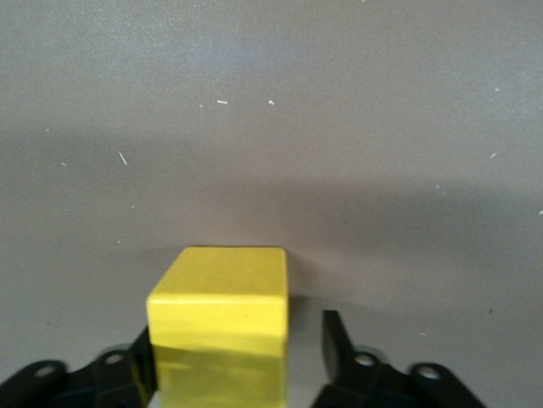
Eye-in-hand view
[INFO] distance camera to the spot at [273, 323]: 0.119 meters
[INFO] measured depth of the spot at [250, 315]: 0.119 meters
[INFO] the block at pixel [223, 310] z distance from camera: 0.118 meters
[INFO] distance from camera to the spot at [196, 48]: 0.141 meters
[INFO] camera depth of the spot at [264, 309]: 0.118 meters
